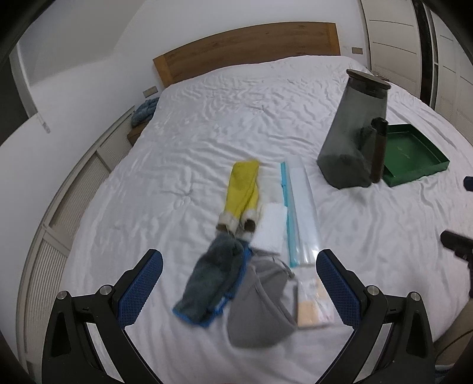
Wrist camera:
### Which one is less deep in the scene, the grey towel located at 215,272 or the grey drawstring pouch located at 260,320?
The grey drawstring pouch.

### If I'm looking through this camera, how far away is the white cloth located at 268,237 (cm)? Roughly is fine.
29 cm.

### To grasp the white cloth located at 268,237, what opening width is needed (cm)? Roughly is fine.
5 cm.

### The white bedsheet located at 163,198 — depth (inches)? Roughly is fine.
18 in.

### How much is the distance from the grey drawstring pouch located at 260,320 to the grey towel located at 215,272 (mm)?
106 mm.

